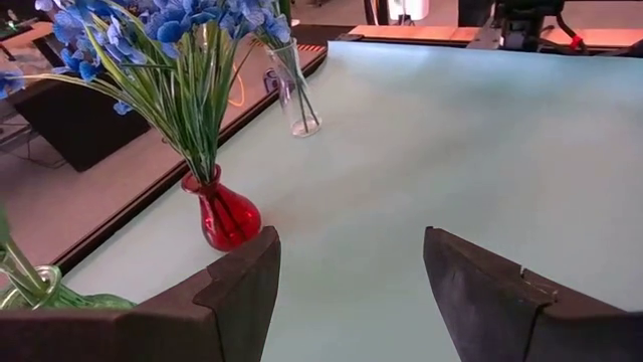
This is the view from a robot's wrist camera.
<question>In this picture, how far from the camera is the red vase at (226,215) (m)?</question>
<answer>0.359 meters.</answer>
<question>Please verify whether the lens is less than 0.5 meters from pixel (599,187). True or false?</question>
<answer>True.</answer>
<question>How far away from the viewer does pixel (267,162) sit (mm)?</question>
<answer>496 millimeters.</answer>
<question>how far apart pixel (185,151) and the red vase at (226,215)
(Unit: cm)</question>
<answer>8.6 centimeters.</answer>
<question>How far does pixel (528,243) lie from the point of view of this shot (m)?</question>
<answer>0.310 meters.</answer>
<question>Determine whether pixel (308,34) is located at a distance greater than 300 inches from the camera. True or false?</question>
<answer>False.</answer>
